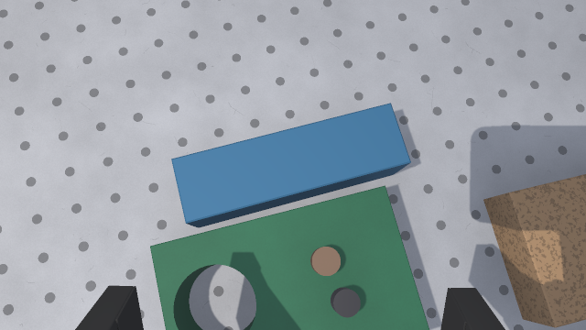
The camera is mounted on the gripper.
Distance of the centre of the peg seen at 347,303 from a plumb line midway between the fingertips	0.03 m
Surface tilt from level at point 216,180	0 deg
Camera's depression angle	78 deg
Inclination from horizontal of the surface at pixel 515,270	90 deg
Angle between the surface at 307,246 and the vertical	90 deg
